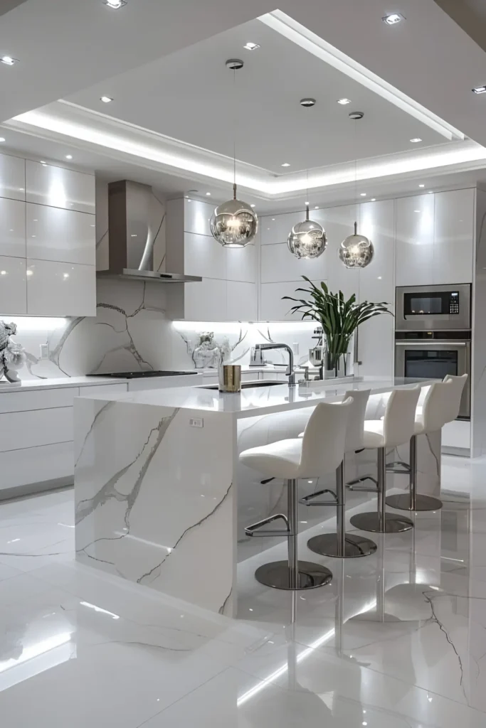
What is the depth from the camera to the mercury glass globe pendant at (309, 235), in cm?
450.8
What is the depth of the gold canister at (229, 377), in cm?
368.6
